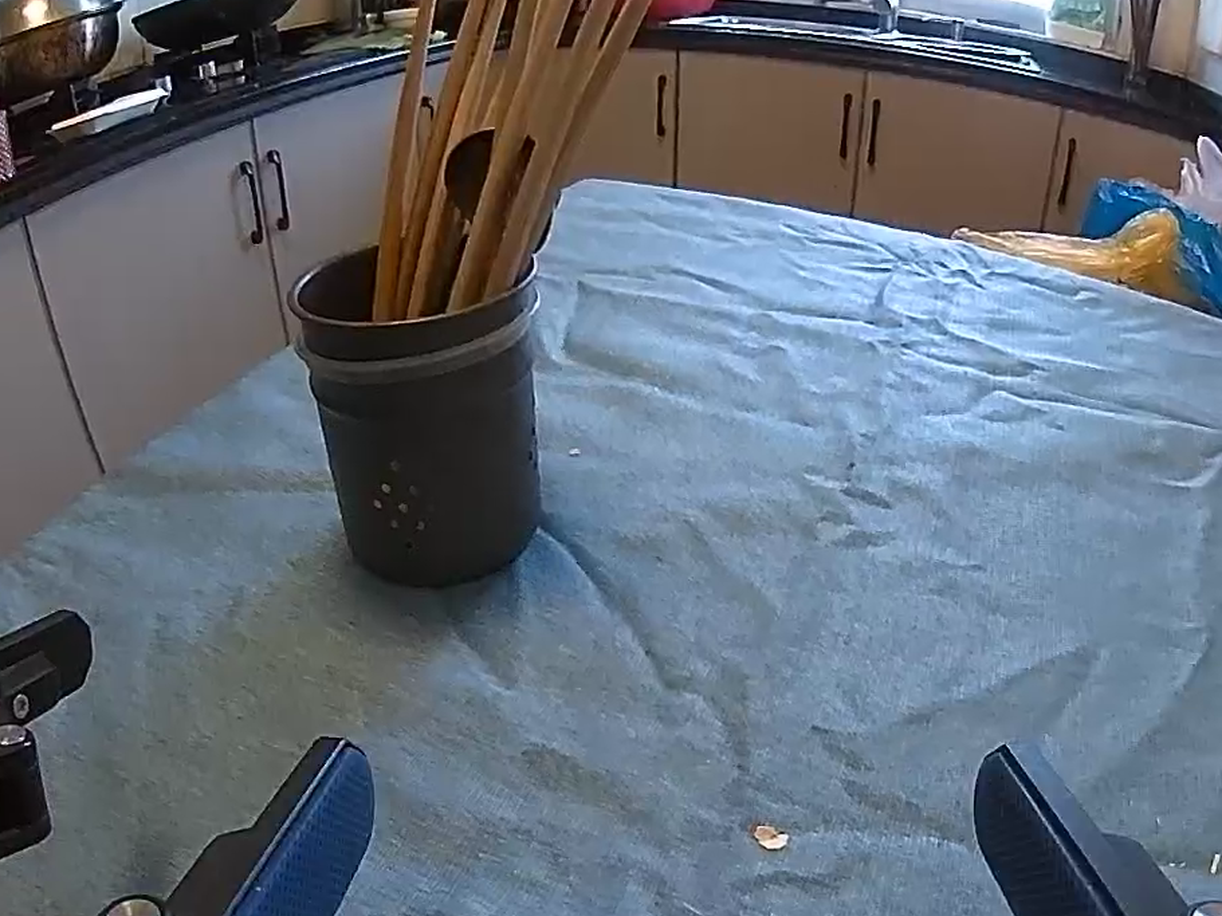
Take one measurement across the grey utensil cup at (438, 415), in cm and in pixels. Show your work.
Actual span ≈ 6.9 cm
Endpoints: (320, 418), (534, 414)
Apparent span = √((534 - 320)² + (418 - 414)²) = 214 px
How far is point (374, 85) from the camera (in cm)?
116.4
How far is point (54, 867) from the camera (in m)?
0.172
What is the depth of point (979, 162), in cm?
133.2
